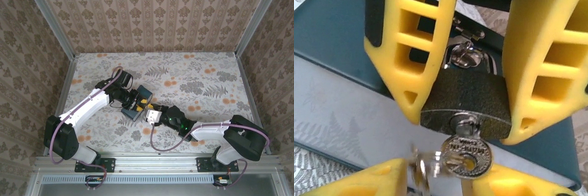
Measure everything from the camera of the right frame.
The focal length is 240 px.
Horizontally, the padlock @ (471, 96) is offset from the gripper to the right.
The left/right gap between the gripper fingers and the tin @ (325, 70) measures 50 mm left.
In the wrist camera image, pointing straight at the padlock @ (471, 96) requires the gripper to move up.
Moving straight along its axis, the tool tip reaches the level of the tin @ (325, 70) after 34 mm.
